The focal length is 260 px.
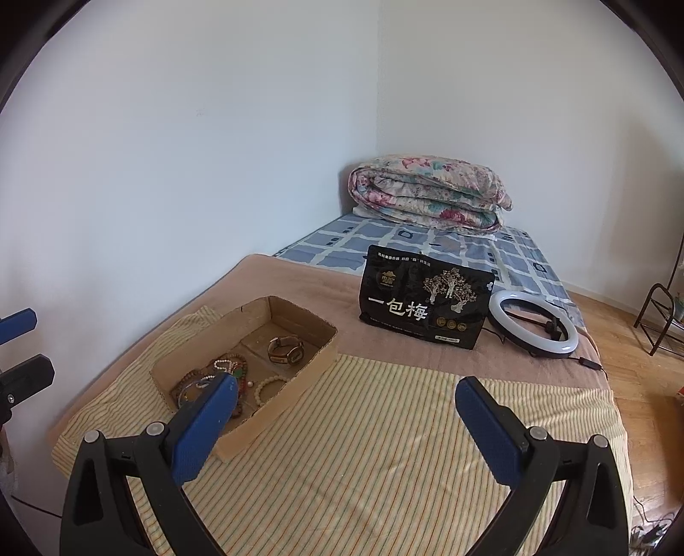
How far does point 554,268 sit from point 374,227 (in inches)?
50.51

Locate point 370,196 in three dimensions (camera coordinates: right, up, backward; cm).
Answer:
(11.9, 45.6, -112.9)

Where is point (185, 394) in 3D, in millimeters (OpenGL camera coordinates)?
(-238, -146, -322)

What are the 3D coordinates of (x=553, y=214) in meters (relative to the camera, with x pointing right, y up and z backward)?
(1.287, 0.510, -1.173)

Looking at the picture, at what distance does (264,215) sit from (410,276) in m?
0.512

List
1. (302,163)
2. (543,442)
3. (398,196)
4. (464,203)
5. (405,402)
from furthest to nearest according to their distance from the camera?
(398,196), (464,203), (302,163), (405,402), (543,442)

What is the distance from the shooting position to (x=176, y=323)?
0.472 meters

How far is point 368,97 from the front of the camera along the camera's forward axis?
1.162 m

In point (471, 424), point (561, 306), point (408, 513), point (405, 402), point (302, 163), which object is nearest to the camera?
point (471, 424)

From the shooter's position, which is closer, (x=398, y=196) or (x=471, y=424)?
(x=471, y=424)

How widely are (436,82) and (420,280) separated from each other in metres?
1.436

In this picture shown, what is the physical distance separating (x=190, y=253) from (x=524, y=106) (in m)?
1.765

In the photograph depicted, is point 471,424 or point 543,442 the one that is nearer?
point 543,442

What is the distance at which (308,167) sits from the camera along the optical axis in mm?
884

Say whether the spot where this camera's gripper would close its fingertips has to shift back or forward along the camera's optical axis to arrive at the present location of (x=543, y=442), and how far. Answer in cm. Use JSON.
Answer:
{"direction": "back", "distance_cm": 7.4}

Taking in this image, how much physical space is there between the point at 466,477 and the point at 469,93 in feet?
5.603

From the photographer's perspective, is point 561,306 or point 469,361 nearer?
point 469,361

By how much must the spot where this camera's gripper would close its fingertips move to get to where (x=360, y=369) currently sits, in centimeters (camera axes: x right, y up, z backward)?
(2.4, -7.8, -27.8)

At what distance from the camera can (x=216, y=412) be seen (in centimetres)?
8.6

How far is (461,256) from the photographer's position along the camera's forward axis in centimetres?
86.2

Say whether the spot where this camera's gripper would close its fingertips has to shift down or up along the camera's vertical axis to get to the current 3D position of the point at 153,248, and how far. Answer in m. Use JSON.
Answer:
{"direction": "up", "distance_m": 0.138}

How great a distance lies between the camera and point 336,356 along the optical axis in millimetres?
425

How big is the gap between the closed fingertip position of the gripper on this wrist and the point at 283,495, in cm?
22.7

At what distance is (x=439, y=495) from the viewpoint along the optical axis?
0.749 feet

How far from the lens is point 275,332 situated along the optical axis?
46.4 cm

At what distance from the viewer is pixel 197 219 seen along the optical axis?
0.524 m

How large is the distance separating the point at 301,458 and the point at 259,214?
0.663 metres
